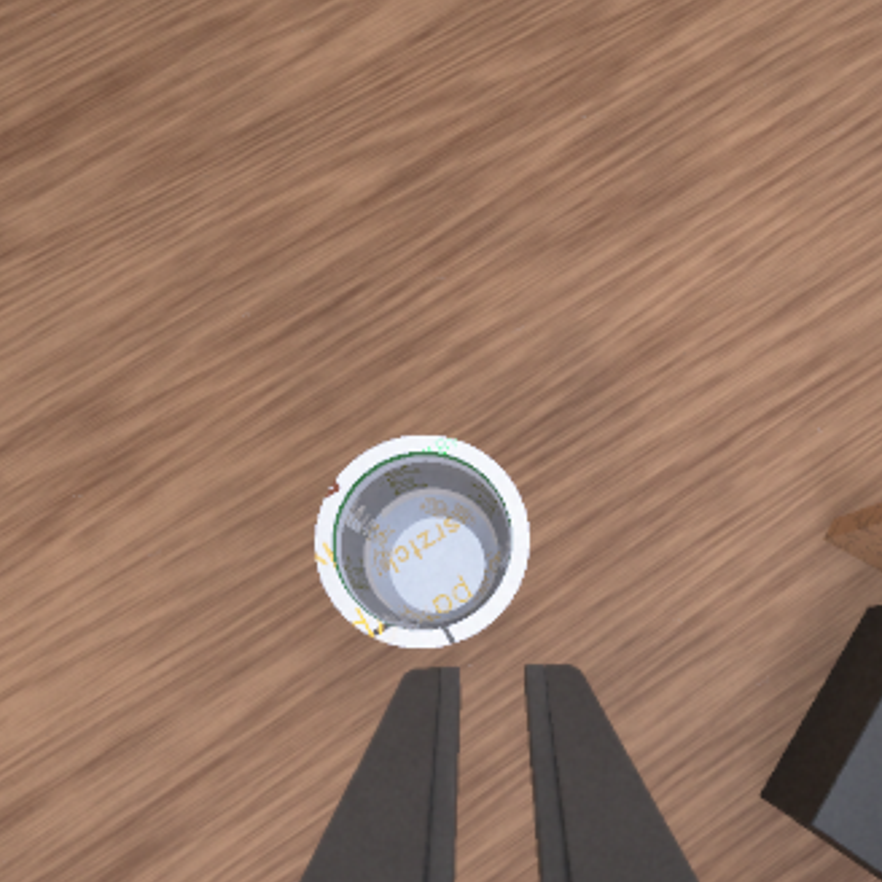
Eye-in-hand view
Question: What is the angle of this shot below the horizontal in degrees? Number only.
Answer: 76

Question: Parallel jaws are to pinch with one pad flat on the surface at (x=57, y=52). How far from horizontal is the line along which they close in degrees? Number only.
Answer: 90

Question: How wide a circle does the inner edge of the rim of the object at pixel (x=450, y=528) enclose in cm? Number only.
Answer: 5

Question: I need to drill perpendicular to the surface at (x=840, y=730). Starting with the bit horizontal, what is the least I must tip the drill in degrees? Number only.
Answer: 0

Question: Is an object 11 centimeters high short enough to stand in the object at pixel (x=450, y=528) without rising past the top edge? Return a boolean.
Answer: False

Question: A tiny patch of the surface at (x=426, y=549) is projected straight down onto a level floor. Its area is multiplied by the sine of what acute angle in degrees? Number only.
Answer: 90

